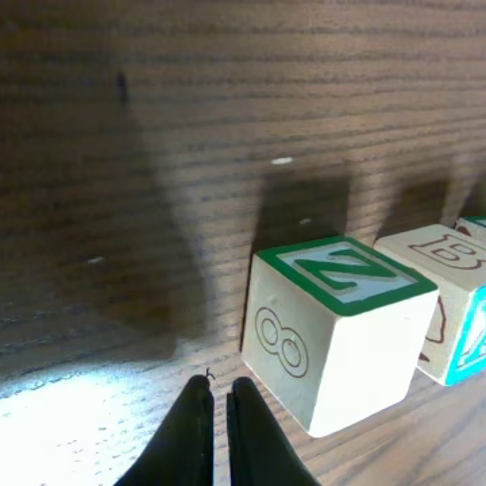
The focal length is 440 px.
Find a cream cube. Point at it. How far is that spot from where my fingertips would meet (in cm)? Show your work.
Where the fingertips would meet: pixel (216, 398), depth ≈ 9.5 cm
Cream cube: pixel (342, 304), depth ≈ 8.3 cm
Ahead = object depth − fingertip depth = 8.3 − 9.5 = -1.2 cm
Right of the fingertips ≈ 2.4 cm
Down from the fingertips ≈ -2.2 cm
Total distance = √(ahead² + right² + down²) = √((-1.2)² + 2.4² + (-2.2)²) = 3.5 cm
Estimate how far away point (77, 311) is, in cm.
8.5
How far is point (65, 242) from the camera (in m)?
0.079
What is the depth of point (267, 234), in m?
0.102
